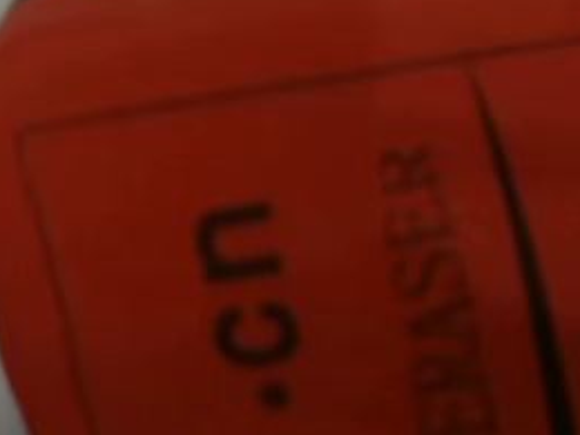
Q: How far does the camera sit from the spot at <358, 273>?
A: 10.2cm, roughly.
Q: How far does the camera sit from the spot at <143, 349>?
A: 10.5cm, roughly.
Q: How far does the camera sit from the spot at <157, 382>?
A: 10.7cm, roughly.
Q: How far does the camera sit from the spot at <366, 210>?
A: 10.0cm, roughly.
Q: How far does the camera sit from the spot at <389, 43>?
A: 9.5cm, roughly.
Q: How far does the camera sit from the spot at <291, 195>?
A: 10.0cm, roughly.
